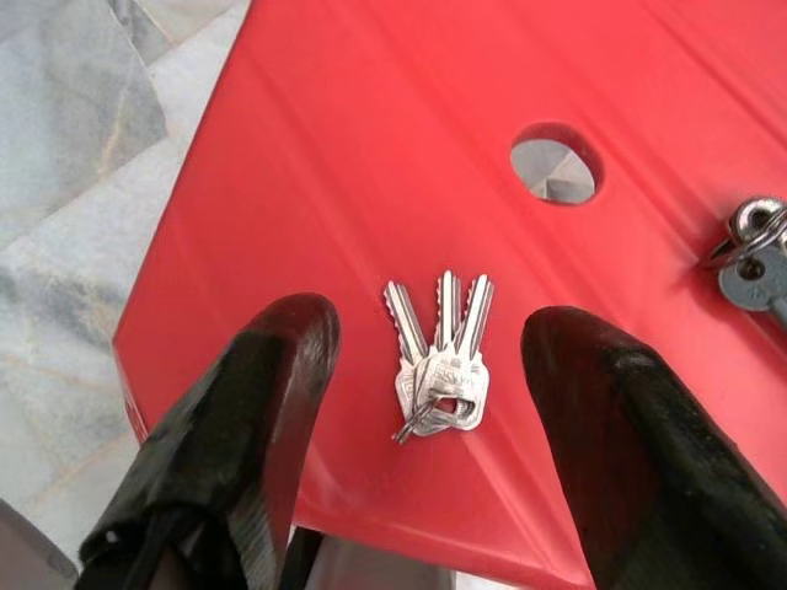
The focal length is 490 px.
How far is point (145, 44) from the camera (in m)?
0.746
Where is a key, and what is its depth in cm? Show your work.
Position in the image: (455, 371)
Edges: (445, 422), (476, 280)
Size in the image = sqrt((476 - 445)**2 + (422 - 280)**2) = 145 px
Actual size ~ 4.5 cm
Distance from the camera = focal length * actual size / size in the image = 490 * 4.5 / 145 = 15.2 cm
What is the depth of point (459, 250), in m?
0.161
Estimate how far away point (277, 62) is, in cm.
19.2
